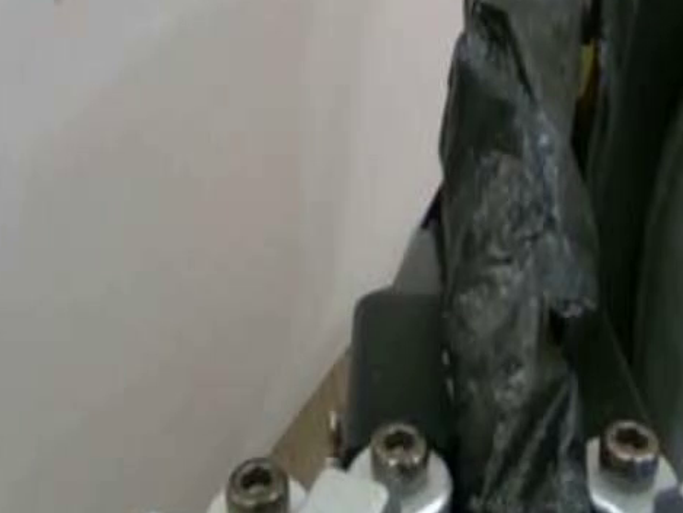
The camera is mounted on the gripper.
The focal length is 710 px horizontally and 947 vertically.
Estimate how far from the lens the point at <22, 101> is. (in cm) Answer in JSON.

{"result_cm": 22.4}

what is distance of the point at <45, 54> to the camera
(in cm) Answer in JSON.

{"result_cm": 22.4}

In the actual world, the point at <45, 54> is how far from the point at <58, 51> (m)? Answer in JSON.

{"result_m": 0.004}

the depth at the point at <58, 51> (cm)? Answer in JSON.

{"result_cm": 22.7}

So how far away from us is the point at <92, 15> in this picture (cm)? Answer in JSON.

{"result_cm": 23.2}

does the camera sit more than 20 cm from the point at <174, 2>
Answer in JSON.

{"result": true}

